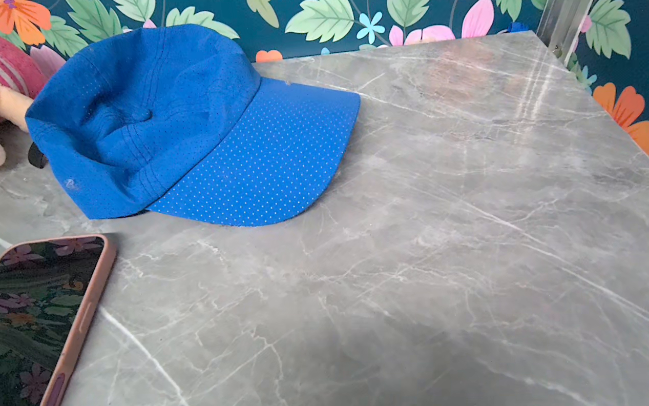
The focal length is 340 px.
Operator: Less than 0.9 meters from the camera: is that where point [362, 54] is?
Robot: yes
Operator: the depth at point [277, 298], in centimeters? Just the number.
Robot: 20.2
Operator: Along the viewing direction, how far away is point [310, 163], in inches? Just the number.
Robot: 9.4
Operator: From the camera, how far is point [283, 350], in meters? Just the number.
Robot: 0.181
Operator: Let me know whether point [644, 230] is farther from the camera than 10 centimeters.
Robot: yes
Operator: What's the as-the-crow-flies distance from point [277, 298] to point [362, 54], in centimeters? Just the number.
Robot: 29.7
